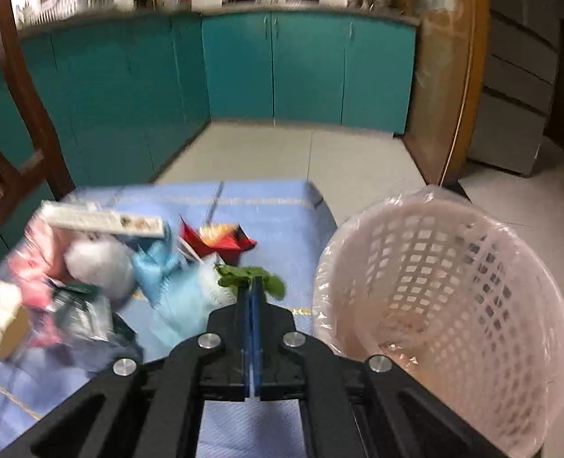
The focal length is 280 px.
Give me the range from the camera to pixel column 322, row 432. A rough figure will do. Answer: 46 mm
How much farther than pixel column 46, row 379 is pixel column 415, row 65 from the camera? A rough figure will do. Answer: 1159 mm
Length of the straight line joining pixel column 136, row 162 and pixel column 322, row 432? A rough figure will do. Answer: 1165 mm
